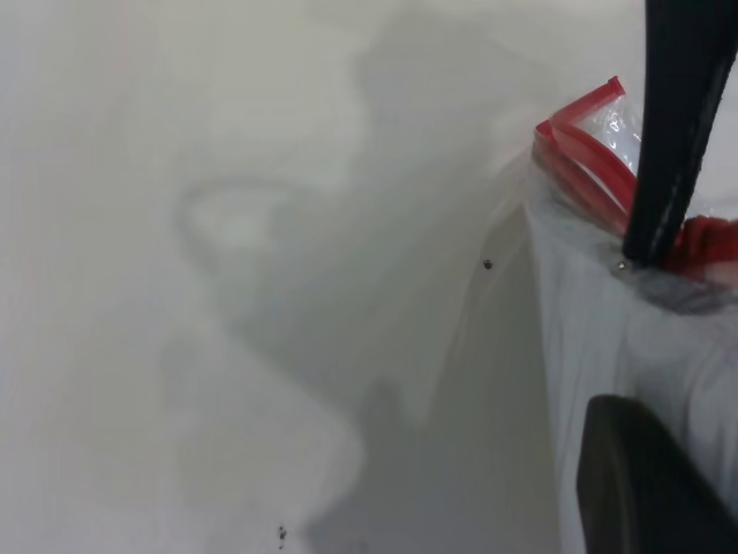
**Question:** How far does pixel [467, 132] lie from the point of view of this shot, in cm? Number only.
**Answer:** 36.4

**Question:** Estimate the camera's range to pixel [378, 537]. In cm, please. Number only.
**Answer:** 26.1

**Question:** At what distance from the camera does pixel [190, 201] appear, in cm? Number only.
**Answer:** 31.3

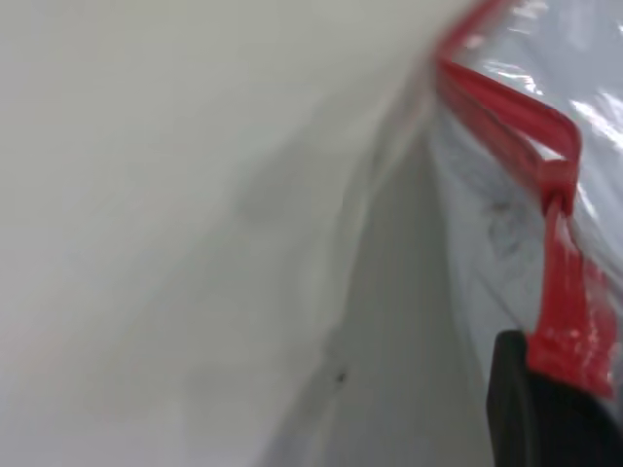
**Question:** How far does pixel [248, 220] lie from the point of view of this shot, in cm? Number only.
**Answer:** 21.5

**Question:** Estimate the camera's range to pixel [274, 313]. In cm, please. Number only.
**Answer:** 20.2

**Question:** At what distance from the camera does pixel [319, 446] appear, in cm? Number only.
**Answer:** 18.5

